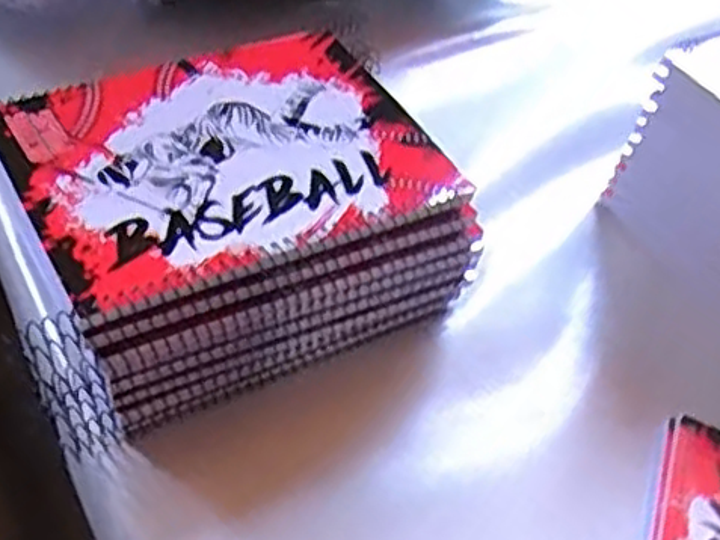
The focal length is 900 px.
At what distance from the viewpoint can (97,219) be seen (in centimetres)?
38.9

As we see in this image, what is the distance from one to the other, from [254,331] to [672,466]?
207 millimetres

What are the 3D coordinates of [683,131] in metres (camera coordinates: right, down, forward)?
(0.182, -0.078, 0.512)

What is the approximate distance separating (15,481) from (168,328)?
0.667 meters

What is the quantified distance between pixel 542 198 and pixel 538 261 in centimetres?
4.6

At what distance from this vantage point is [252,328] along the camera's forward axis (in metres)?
0.405

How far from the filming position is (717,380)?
51.6 cm

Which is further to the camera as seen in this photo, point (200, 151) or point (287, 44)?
point (287, 44)

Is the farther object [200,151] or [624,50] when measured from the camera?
[624,50]

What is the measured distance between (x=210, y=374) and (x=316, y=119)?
140 millimetres

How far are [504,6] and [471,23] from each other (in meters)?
0.035

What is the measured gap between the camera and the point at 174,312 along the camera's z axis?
375 millimetres

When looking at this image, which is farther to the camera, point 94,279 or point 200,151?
point 200,151

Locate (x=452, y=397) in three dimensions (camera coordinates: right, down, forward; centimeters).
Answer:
(4.6, 6.4, 45.2)

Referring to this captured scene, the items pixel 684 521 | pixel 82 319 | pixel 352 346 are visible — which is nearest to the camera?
pixel 82 319

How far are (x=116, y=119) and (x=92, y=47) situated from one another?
264mm

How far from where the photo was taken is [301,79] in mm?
476

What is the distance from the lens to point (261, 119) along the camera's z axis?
44.9 centimetres

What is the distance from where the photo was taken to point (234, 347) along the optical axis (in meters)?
0.410

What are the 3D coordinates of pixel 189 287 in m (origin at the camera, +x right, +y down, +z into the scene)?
(-0.071, 0.007, 0.372)

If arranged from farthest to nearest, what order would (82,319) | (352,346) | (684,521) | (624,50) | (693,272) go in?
(624,50) → (693,272) → (352,346) → (684,521) → (82,319)

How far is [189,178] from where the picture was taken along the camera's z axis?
0.414 m

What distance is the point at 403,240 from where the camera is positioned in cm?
42.4
